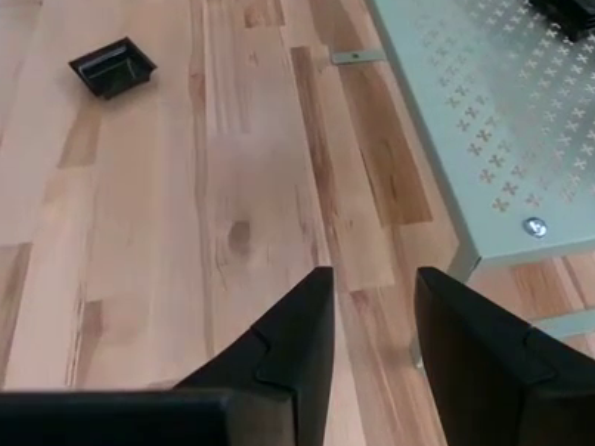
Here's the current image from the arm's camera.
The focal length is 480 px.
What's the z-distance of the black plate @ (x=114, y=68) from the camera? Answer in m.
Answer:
0.451 m
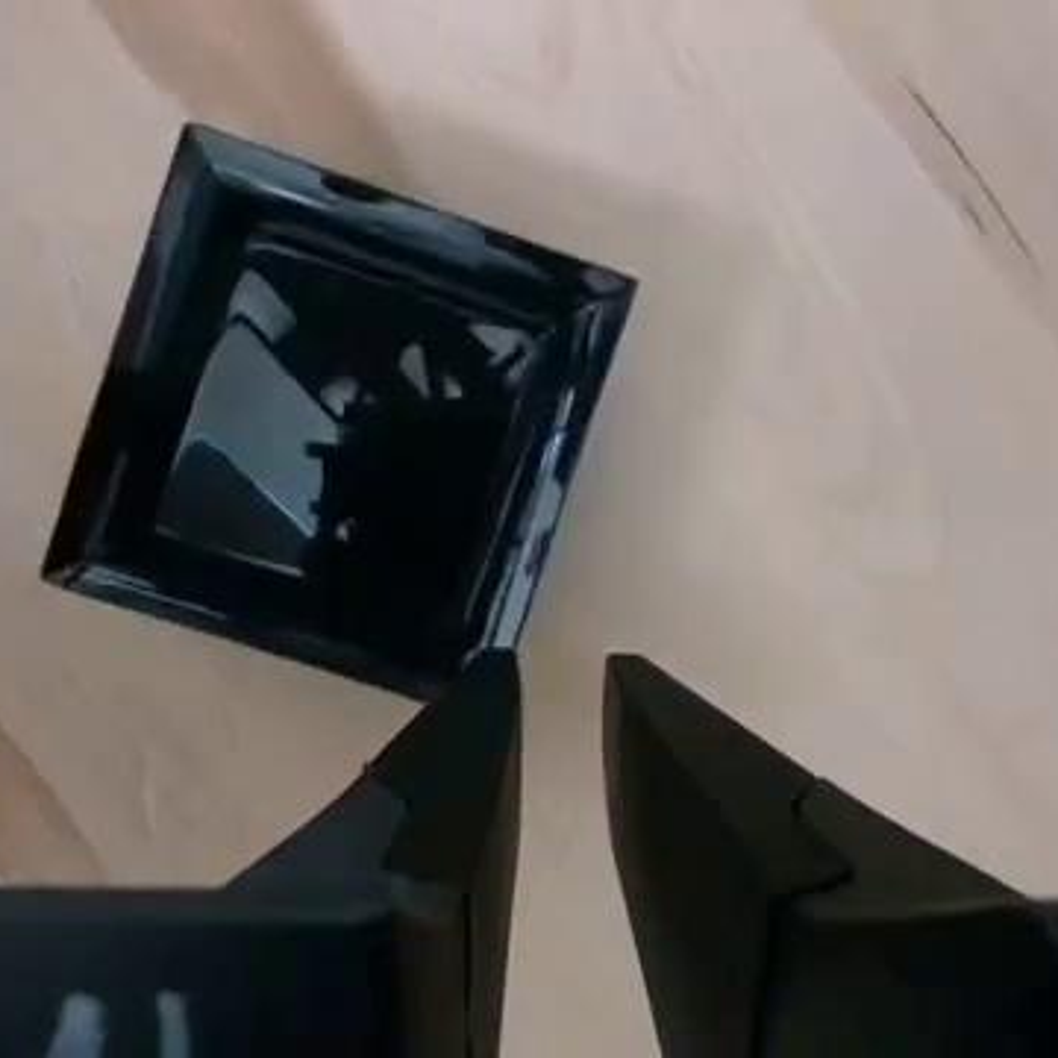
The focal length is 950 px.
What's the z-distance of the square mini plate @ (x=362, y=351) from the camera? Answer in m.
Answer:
0.126 m
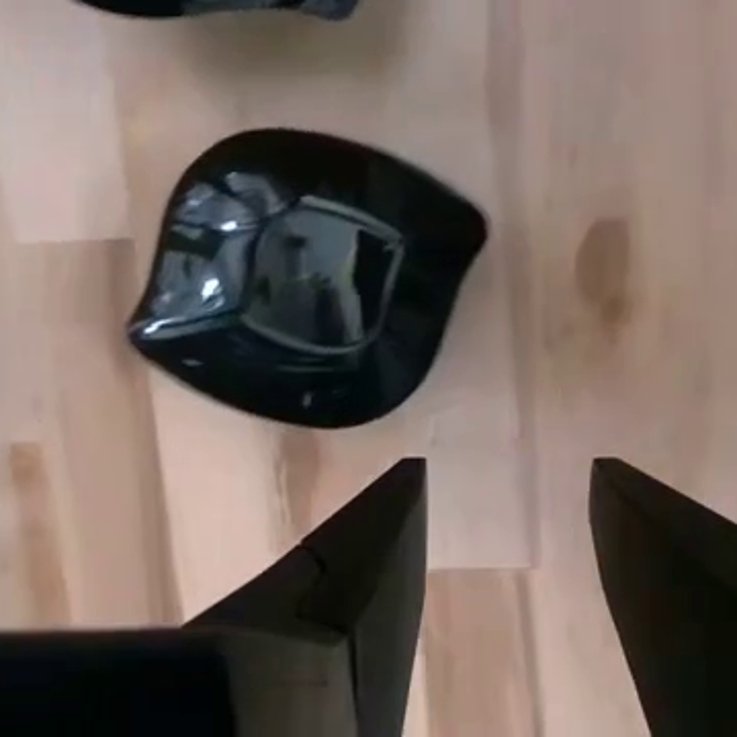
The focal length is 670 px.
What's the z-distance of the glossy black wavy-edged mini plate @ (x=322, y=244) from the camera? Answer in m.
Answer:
0.187 m
